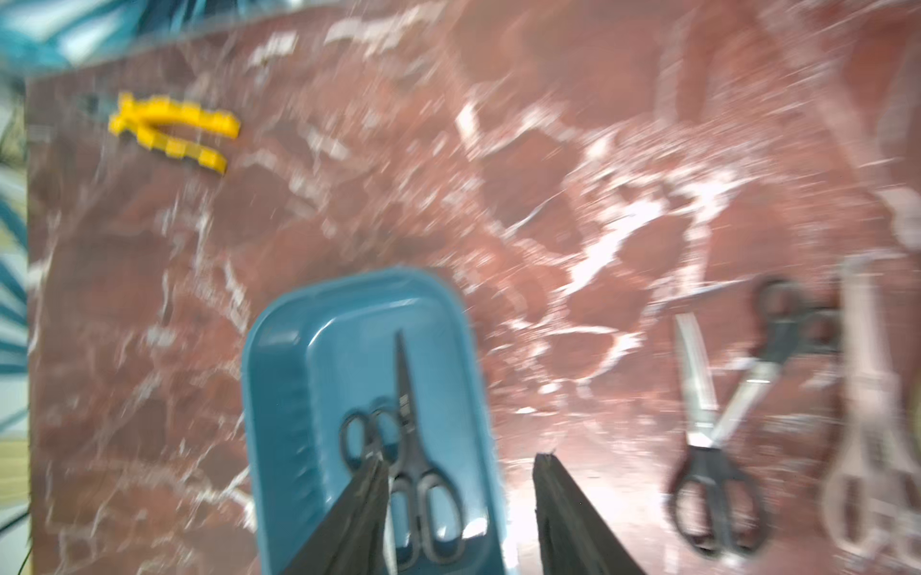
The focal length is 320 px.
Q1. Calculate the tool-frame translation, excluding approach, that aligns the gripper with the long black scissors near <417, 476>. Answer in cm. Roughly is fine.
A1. left by 3 cm and down by 16 cm

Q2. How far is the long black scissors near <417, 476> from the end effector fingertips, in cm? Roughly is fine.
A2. ~20 cm

